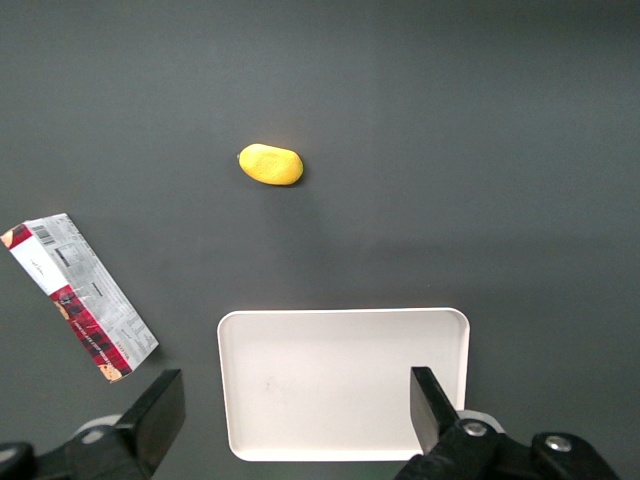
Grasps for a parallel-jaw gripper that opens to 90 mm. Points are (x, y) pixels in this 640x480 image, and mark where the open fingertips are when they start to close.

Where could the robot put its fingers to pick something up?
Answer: [[268, 189], [277, 139]]

